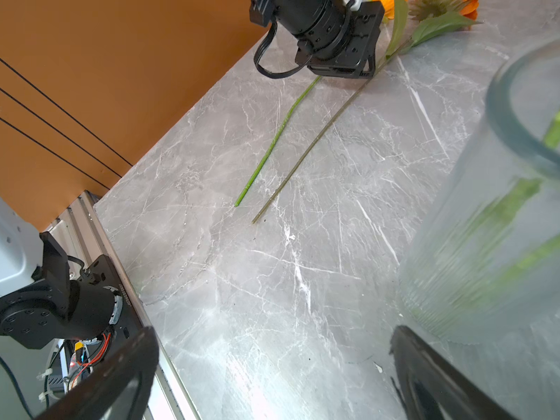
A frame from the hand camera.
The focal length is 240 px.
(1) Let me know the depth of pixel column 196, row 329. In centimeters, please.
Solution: 28.8 centimeters
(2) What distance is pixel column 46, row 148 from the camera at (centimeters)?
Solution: 44.3 centimeters
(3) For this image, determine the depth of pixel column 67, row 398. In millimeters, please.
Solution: 63 millimeters
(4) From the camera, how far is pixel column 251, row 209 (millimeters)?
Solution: 344 millimeters
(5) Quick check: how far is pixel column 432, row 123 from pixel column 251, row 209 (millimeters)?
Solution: 267 millimeters
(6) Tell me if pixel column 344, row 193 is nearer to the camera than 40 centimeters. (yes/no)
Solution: yes
